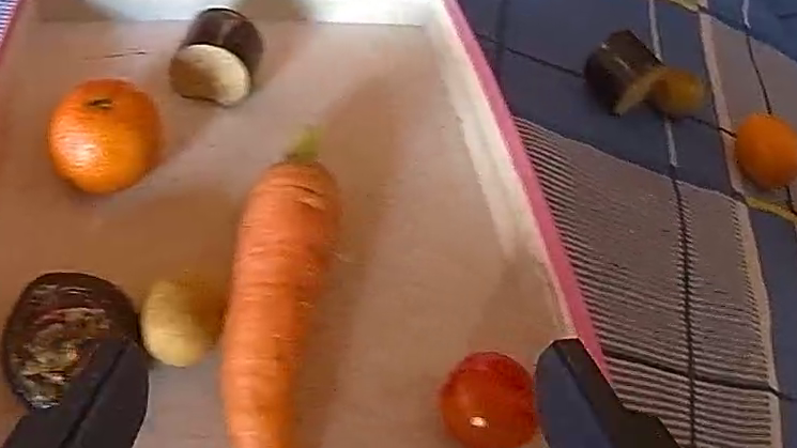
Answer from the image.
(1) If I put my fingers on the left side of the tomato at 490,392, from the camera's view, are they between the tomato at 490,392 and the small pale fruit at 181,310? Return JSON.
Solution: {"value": "yes"}
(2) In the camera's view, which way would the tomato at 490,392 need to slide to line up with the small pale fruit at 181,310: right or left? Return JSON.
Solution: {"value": "left"}
